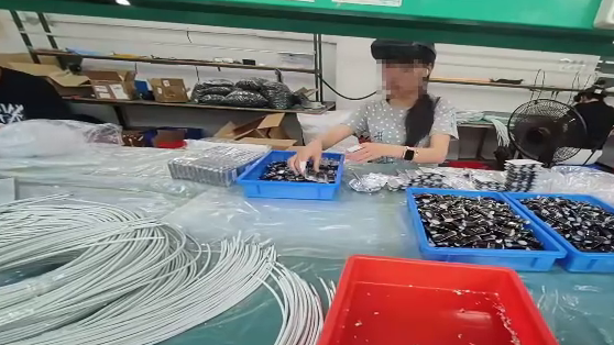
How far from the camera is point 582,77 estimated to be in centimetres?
269.7

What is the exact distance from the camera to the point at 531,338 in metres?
0.301

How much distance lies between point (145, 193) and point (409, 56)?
0.874 metres

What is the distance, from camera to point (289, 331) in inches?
15.38

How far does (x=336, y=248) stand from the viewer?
615 mm

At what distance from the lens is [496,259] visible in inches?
19.45

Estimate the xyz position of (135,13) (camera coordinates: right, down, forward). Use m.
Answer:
(-0.292, -0.368, 0.804)

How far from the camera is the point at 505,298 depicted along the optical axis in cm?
41.5

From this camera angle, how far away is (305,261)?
569mm

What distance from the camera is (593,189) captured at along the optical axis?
2.459 feet

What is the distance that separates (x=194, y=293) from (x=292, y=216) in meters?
0.318

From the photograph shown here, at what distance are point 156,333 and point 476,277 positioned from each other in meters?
0.426

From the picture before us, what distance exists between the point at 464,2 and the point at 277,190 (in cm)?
62.5

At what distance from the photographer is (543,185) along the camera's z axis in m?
0.875

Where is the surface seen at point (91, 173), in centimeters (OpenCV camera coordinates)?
(-54.9, 2.2, 108.6)

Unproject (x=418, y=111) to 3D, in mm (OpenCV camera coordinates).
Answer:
(393, -280, 1215)
